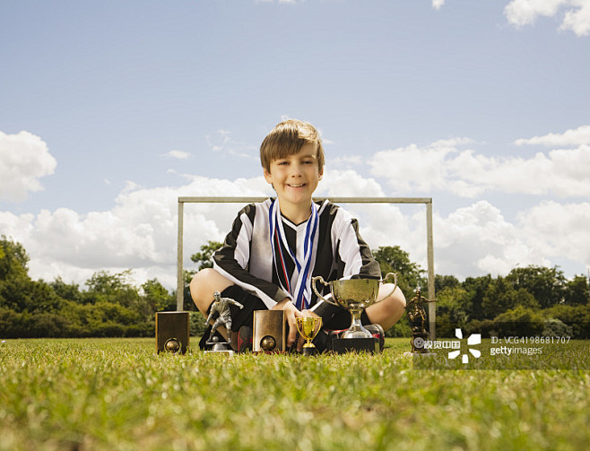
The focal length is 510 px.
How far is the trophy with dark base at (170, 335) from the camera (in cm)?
389.3
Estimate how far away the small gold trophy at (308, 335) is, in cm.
331.2
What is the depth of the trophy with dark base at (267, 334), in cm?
350.4
